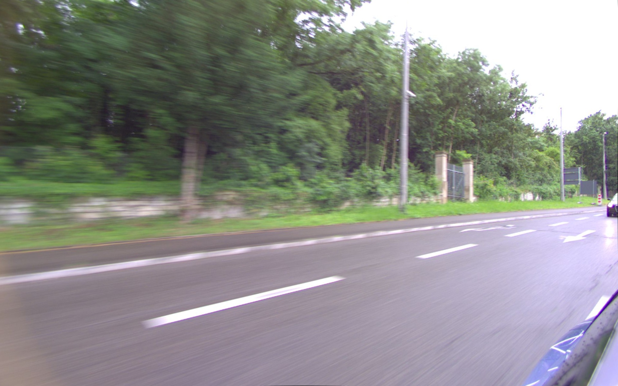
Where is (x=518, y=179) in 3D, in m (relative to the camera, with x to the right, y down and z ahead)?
(24.80, -1.17, 37.15)

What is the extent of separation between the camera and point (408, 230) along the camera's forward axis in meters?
12.2

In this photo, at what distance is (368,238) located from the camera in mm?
10329

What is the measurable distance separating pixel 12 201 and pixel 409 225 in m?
12.8

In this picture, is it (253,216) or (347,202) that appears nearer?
(253,216)

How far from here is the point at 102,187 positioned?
9734 mm

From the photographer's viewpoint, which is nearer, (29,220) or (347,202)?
(29,220)

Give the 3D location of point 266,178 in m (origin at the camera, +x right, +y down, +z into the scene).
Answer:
(-1.90, -0.53, 15.99)

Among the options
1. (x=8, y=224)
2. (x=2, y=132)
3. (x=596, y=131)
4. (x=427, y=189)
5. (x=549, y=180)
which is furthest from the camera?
(x=596, y=131)

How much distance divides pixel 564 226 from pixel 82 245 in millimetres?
17836

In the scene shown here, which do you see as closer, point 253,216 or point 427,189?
point 253,216

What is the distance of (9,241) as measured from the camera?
7.40m

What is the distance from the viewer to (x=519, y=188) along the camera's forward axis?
33.1 metres

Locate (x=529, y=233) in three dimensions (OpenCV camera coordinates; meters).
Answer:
(8.16, 1.54, 11.58)

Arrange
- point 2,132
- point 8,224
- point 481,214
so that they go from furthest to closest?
point 481,214 > point 2,132 > point 8,224

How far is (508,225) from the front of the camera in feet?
49.2

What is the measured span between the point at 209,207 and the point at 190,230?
2.23 meters

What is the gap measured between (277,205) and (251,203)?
129 cm

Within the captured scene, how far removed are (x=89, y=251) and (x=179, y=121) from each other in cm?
539

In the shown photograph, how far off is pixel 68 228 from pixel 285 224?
6506 mm

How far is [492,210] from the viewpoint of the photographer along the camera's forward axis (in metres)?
22.0

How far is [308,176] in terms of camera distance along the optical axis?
58.6ft

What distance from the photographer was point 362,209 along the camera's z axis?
1646cm
